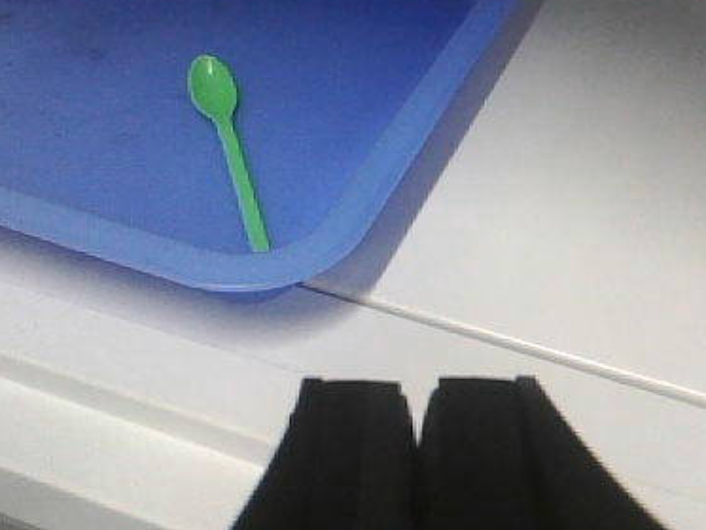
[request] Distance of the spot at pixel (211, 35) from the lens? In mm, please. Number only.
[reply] 401
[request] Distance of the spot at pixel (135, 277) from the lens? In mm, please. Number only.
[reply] 291
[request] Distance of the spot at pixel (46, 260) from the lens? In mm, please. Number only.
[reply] 296
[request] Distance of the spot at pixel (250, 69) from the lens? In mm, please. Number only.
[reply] 380
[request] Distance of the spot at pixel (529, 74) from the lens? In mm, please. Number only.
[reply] 387
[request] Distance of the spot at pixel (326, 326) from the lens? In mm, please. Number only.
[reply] 279
